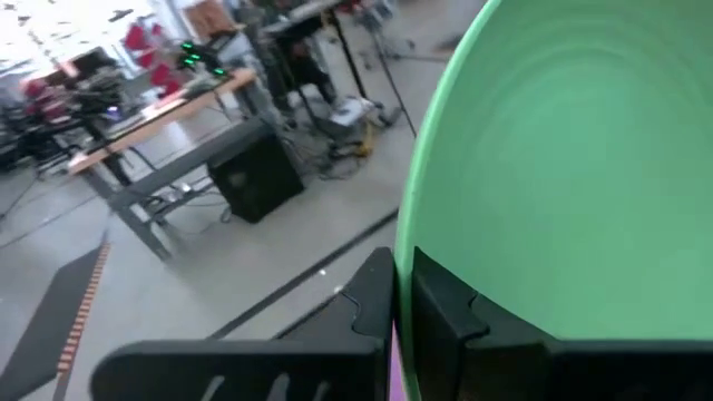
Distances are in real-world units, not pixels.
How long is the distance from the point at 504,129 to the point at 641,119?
0.055 meters

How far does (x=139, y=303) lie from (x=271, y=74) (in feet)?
6.740

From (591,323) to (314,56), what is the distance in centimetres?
341.0

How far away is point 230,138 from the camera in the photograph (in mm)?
2653

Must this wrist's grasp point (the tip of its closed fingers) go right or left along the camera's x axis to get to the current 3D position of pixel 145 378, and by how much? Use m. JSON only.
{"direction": "left", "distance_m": 0.032}

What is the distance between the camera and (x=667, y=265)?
0.134m

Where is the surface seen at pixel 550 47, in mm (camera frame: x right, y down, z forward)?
(65, -53, 121)

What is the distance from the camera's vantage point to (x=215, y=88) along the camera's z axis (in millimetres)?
2529

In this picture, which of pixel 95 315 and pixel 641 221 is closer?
pixel 641 221

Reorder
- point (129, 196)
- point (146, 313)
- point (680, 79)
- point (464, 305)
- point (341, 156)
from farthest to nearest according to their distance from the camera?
1. point (341, 156)
2. point (129, 196)
3. point (146, 313)
4. point (680, 79)
5. point (464, 305)

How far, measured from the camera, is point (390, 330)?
0.066 metres

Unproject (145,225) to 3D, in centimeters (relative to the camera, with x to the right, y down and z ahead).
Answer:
(-164.4, 16.2, 275.0)

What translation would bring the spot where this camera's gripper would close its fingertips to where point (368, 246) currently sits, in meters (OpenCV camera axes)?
(0.040, 0.228, 2.001)

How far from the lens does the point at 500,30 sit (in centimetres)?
11.2

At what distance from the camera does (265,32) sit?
2.777 m

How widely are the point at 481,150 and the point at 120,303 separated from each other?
305.9 cm

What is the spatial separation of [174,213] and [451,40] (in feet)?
12.432

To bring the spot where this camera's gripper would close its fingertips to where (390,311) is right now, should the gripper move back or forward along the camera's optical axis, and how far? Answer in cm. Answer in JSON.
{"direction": "back", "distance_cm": 4.0}

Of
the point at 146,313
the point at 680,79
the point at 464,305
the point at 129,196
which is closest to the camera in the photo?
the point at 464,305

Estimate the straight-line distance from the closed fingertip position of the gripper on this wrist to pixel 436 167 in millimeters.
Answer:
34

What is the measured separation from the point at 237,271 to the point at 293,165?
90.0cm

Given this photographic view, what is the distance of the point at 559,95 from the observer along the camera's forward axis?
0.411 feet

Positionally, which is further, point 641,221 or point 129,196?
point 129,196

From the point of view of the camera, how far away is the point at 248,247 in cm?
254.4

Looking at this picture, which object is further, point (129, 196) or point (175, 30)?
point (175, 30)

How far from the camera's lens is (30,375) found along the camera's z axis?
222.4 cm

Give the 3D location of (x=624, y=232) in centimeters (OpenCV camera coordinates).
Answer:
(9.9, 1.0, 13.3)
